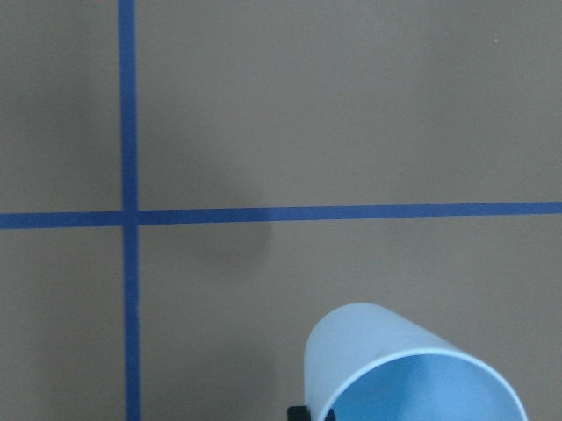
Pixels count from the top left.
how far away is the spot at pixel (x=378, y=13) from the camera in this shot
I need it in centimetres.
29.0

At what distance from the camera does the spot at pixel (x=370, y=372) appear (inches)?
9.1

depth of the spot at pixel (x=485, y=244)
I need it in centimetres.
32.9

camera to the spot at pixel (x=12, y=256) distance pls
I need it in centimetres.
26.1

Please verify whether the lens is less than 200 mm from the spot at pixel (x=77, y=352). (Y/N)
N

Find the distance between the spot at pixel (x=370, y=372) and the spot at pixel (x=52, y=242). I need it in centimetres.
21.4

